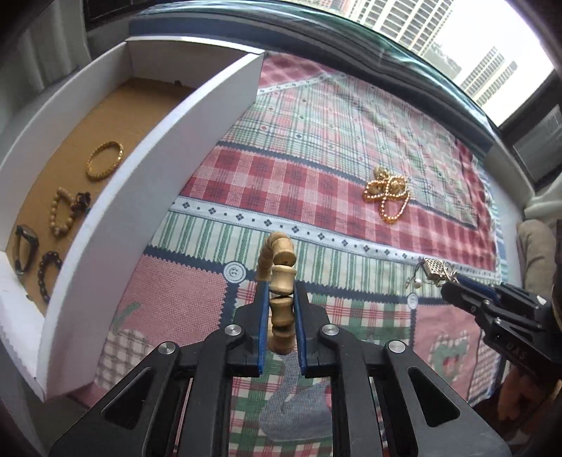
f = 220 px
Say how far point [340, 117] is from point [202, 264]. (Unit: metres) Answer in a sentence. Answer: Measured in 3D, the distance from point [340, 117] to point [202, 264] is 0.331 m.
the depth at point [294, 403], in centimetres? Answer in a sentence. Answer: Seen from the camera, point [294, 403] lies at a depth of 17.9 cm.
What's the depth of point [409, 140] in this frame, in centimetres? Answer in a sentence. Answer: In camera coordinates, point [409, 140] has a depth of 36.0 cm.
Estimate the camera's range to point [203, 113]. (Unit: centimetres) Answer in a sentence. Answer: The estimated depth of point [203, 113] from the camera is 19.1 cm.
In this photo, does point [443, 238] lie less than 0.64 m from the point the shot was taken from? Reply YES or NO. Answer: YES
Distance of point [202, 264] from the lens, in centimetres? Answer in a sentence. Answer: The distance from the camera to point [202, 264] is 21.4 cm.
